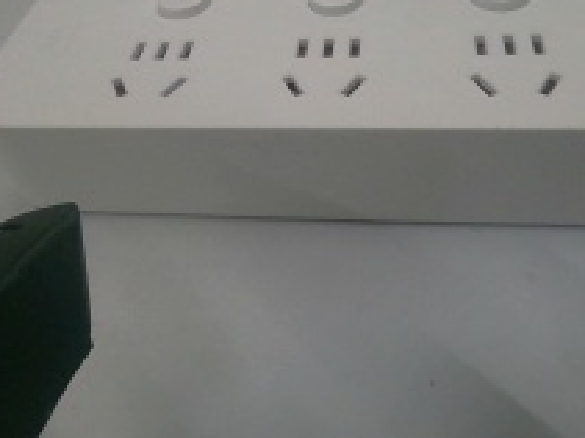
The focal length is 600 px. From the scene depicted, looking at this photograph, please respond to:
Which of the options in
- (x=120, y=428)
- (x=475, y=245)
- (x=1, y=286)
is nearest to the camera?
(x=1, y=286)

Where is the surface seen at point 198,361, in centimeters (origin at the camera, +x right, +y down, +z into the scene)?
(-2.0, 3.0, 13.0)

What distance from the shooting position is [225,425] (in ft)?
0.40

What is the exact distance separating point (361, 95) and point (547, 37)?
46 millimetres

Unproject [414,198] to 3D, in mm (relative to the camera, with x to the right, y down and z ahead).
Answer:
(28, -5, 140)

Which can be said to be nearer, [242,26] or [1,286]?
[1,286]

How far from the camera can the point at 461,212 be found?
5.58 inches

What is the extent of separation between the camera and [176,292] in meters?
0.14

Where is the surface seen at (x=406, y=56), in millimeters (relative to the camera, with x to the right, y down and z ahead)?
(26, -37, 137)

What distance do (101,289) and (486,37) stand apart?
4.27 inches

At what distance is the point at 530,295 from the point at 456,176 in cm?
3.1

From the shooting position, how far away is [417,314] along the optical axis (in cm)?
13.3

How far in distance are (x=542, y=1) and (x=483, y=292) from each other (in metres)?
0.07

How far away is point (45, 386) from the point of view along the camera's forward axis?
0.08 metres

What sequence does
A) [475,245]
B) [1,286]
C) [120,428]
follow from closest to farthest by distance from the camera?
1. [1,286]
2. [120,428]
3. [475,245]

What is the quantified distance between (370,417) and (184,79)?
0.280 ft

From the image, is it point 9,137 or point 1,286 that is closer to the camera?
point 1,286

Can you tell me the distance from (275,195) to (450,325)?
49 mm

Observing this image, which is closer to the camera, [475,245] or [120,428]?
[120,428]

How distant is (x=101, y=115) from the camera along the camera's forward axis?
0.14 metres

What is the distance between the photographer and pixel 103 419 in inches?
4.87

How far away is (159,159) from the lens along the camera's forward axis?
5.46 inches

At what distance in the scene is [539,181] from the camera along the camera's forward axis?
13.1cm
